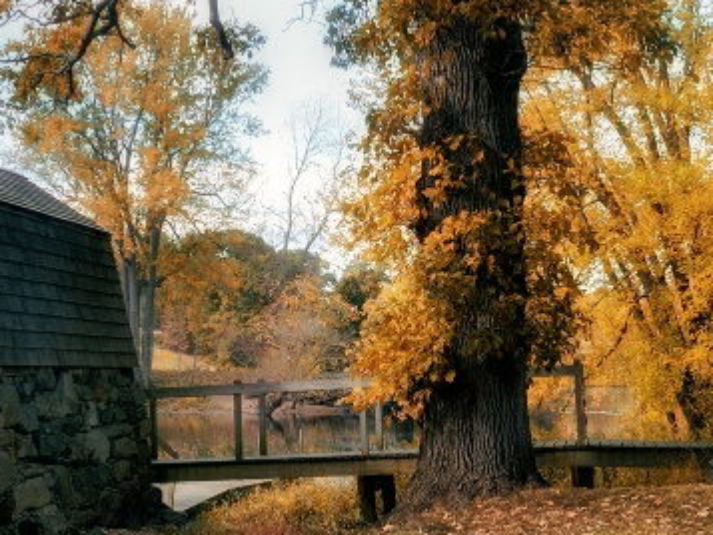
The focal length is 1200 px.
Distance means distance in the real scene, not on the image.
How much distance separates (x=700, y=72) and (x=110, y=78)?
14142mm

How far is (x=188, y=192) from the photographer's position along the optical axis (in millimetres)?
27772

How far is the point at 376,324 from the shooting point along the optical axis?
10.7 meters

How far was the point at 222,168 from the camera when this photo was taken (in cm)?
2891

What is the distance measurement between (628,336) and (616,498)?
296 inches

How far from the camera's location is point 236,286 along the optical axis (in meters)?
30.5

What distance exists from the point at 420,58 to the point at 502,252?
6.19ft

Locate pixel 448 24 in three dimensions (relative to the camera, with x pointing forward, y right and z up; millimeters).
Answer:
(10339, 781, 2083)

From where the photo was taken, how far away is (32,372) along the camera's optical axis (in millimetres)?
12557

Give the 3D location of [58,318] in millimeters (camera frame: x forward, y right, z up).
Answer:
(13358, -3362, -583)

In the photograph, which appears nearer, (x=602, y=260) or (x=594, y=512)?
(x=594, y=512)

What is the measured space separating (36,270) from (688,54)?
10.0 metres

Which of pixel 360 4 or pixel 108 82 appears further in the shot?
pixel 108 82

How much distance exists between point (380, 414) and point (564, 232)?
5623mm

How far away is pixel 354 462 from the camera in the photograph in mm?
14986

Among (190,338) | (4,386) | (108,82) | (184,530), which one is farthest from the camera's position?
(190,338)

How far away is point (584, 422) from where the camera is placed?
15.3 metres

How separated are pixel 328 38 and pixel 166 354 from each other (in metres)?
28.6

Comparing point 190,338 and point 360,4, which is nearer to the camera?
point 360,4

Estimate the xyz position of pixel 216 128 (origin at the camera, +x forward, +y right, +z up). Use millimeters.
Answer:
(28492, -3349, 3328)

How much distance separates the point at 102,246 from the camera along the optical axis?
15383 millimetres

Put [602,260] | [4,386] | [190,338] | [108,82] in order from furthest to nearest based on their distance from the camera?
[190,338]
[108,82]
[602,260]
[4,386]

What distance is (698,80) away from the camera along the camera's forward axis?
16.9 m
